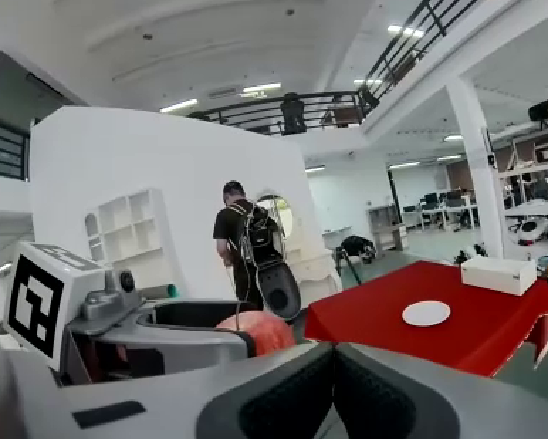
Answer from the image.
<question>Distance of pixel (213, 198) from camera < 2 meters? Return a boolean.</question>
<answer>False</answer>
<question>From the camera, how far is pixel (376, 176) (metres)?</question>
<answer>Around 5.21 meters</answer>
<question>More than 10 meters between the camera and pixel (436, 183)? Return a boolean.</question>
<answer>False</answer>
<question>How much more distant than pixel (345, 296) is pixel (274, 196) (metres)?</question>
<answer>Around 1.70 meters</answer>
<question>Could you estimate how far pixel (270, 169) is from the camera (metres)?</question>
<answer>Around 2.64 meters</answer>
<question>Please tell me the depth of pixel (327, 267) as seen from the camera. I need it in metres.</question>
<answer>Around 2.12 meters</answer>
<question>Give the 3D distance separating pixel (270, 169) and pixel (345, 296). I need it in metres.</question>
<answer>Around 2.01 meters</answer>
